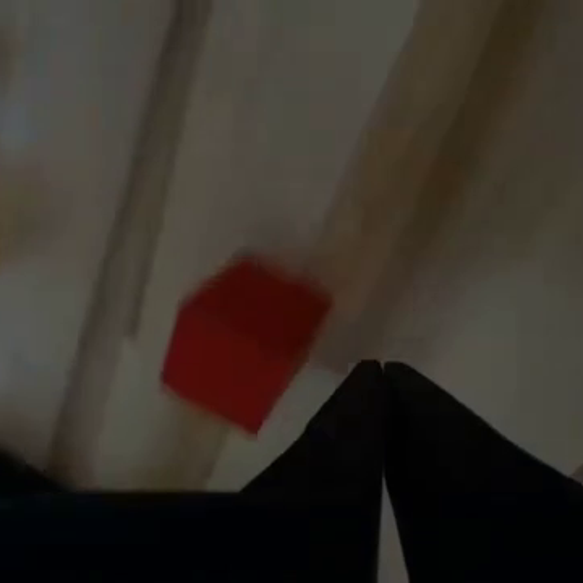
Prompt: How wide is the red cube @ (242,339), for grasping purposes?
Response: About 1.3 in

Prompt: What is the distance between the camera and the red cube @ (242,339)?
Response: About 4.9 in

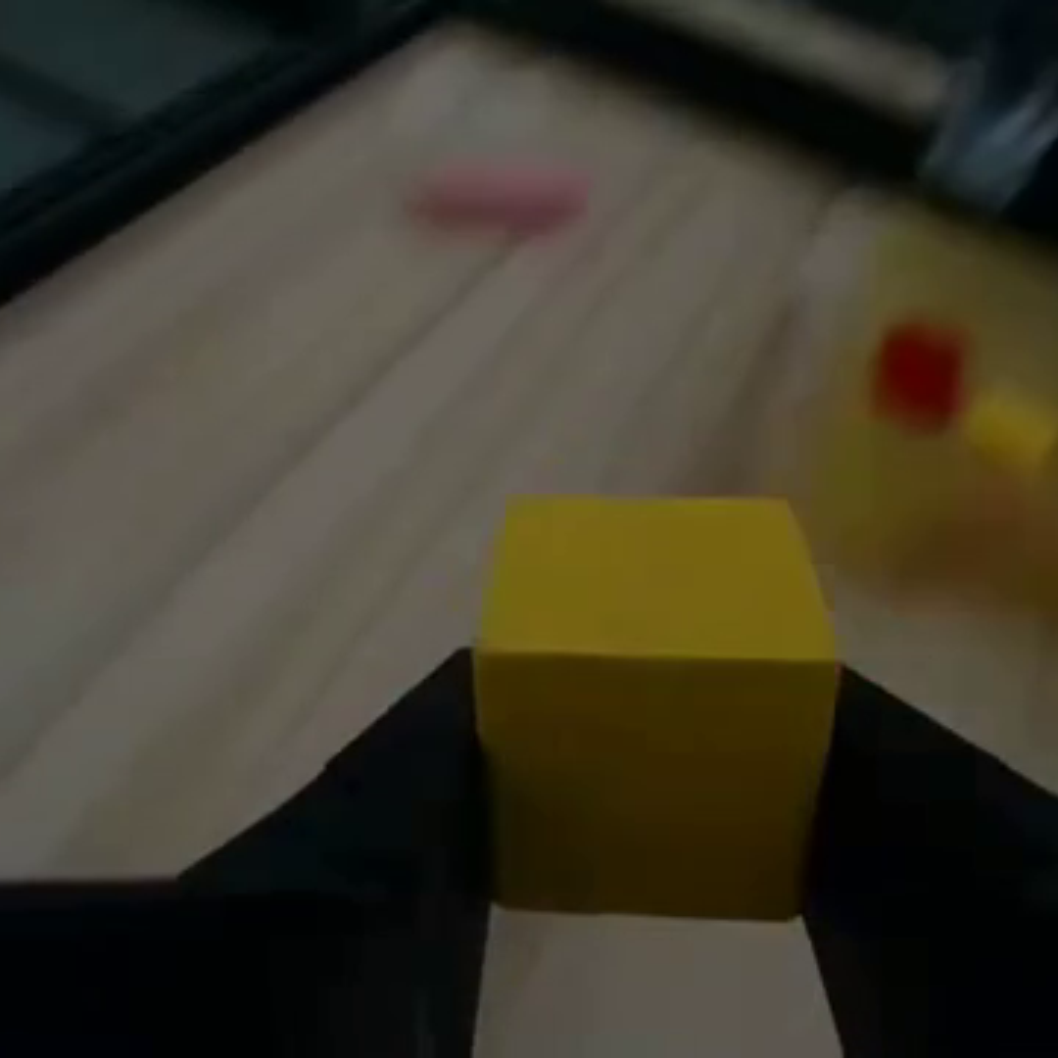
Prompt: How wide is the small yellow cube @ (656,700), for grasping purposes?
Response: About 1.2 in

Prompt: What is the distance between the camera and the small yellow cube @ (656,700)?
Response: About 3.2 in

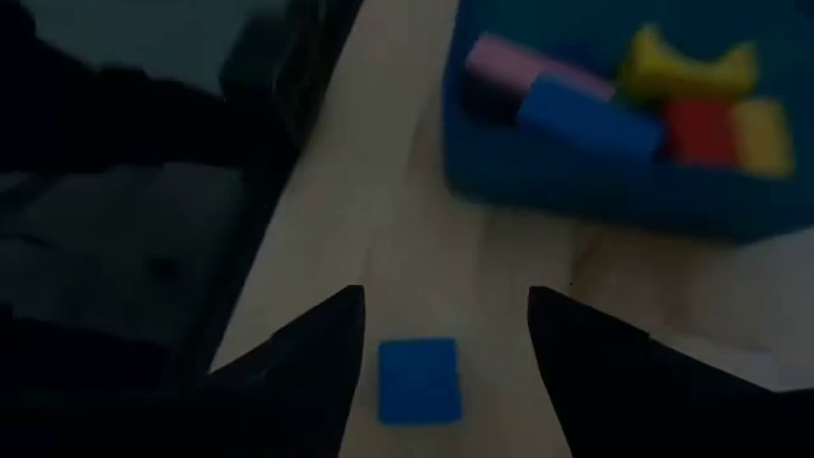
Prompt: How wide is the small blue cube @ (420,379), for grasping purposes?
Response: About 1.1 in

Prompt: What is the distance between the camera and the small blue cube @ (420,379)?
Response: About 5.9 in

